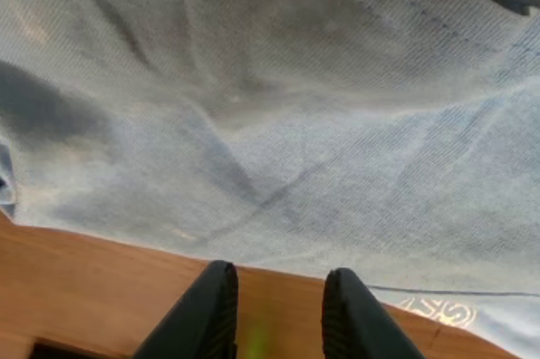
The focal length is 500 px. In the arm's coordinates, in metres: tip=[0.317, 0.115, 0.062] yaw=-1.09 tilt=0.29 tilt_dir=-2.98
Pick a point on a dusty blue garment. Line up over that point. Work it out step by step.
Dusty blue garment: at (169, 39)
Where the gripper would land: (303, 68)
Error right in the image: about -0.034 m
Error up in the image: about 0.018 m
Image right, in the arm's axes = (cos(yaw), sin(yaw)) = (cos(-1.09), sin(-1.09)) = (0.462, -0.887)
Image up, in the arm's axes = (-sin(yaw), cos(yaw)) = (0.887, 0.462)
Move = error right * image right + error up * image up = -0.034 * (0.462, -0.887) + 0.018 * (0.887, 0.462) = (0.000, 0.038) m
Target = tip + move = (0.317, 0.115) + (0.000, 0.038) = (0.317, 0.153) m
Length of the move = sqrt(0.000^2 + 0.038^2) = 0.038 m
Lined up before the move (within 0.02 m)? 0.038 >= 0.02, so no
